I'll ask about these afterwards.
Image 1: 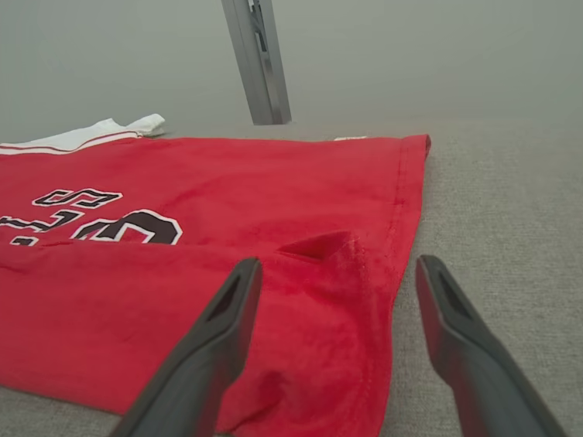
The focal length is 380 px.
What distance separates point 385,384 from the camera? approx. 13.6 cm
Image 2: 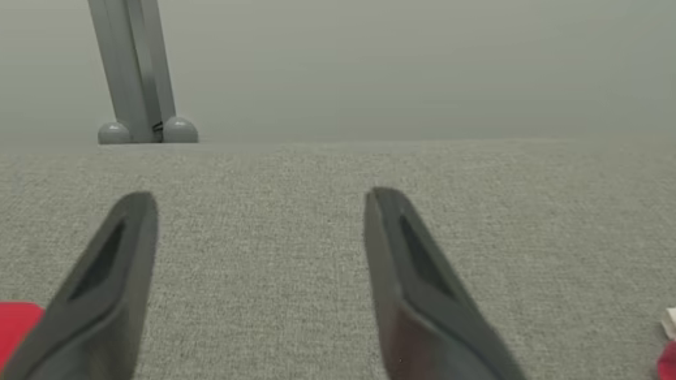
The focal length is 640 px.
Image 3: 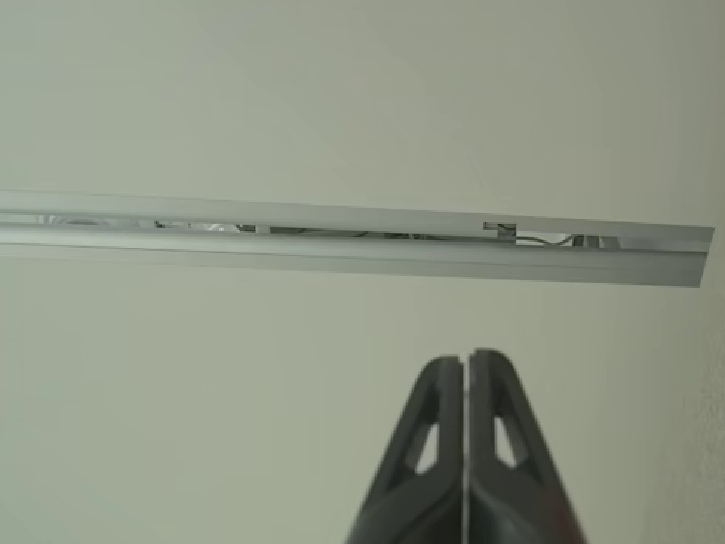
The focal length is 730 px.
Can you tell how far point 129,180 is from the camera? approx. 83.2 cm
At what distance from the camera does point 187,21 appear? approx. 73.7 cm
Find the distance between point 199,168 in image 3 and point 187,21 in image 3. approx. 15.0 cm
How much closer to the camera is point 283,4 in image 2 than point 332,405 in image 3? 26.9 cm
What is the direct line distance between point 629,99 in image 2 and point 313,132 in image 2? approx. 33.0 cm
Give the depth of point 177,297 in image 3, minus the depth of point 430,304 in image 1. 79.9 cm
